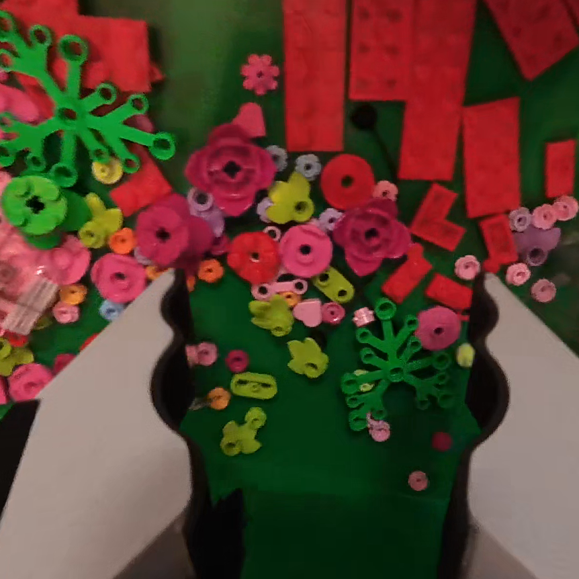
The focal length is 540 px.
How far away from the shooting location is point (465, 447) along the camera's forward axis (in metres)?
0.193

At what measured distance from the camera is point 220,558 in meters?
0.164

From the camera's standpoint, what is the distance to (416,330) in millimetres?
176

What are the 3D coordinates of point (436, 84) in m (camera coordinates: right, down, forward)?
(0.041, -0.055, 0.150)

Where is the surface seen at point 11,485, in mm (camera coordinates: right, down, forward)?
(-38, 28, 76)

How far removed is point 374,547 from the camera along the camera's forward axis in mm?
180

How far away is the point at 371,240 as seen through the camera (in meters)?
0.163

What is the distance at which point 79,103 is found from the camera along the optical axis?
14.5 centimetres

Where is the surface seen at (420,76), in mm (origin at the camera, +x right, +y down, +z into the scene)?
(36, -57, 148)

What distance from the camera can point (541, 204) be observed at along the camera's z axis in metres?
0.165

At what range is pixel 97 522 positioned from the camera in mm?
70

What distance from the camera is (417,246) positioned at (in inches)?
6.54
